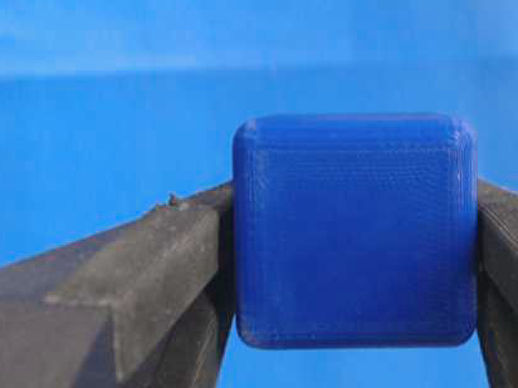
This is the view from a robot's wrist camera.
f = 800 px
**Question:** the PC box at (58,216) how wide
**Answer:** I can't tell, because I don't see any PC box.

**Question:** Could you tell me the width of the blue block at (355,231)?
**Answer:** Close to 1.6 in.

